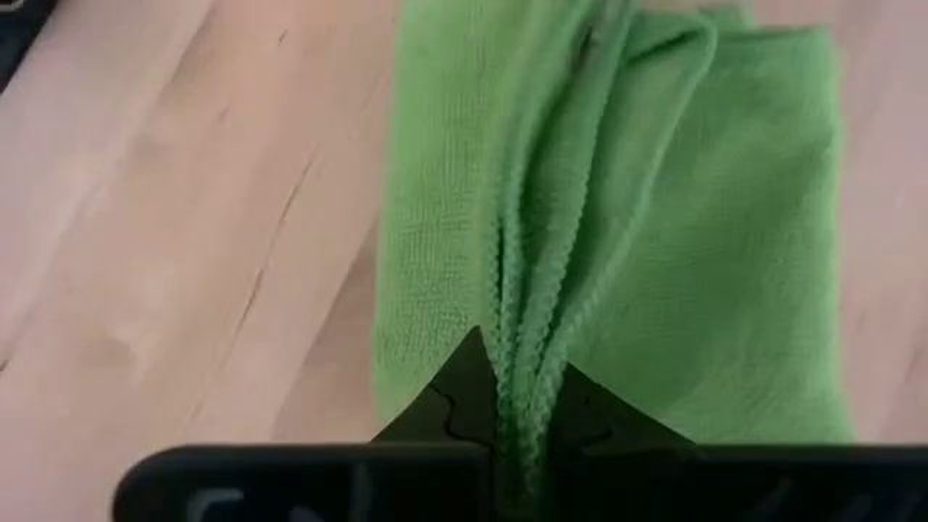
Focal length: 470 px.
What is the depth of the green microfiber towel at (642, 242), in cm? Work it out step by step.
True size ≈ 13.5 cm
Edge pixels: (382, 242), (834, 242)
Apparent size = 834 - 382 = 452 px
Distance = focal length × true size / apparent size = 470 × 13.5 / 452 = 14.0 cm
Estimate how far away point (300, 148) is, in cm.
16.1
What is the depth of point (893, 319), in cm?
13.9
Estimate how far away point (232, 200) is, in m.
0.161
